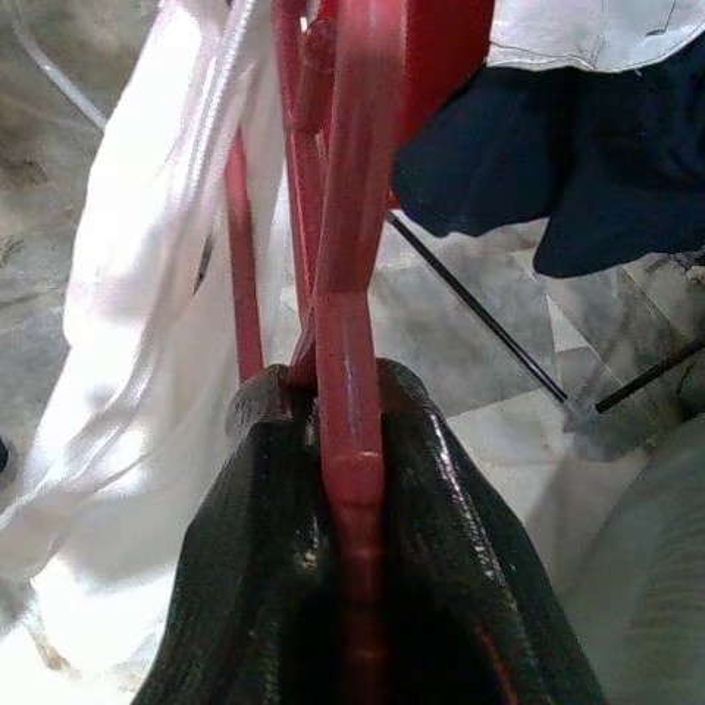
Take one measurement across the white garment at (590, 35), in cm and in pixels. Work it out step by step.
True size ≈ 12.7 cm
Edge pixels: (491, 35), (698, 35)
Size in the image = 698 - 491 = 207 px
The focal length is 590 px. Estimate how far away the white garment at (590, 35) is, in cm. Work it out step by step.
Depth = focal length × true size / size in the image = 590 × 12.7 / 207 = 36.2 cm
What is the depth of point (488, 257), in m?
1.209
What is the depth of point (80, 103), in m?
1.017
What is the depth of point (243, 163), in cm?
16.6
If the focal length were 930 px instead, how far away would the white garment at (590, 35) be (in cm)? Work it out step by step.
Depth = focal length × true size / size in the image = 930 × 12.7 / 207 = 57.1 cm
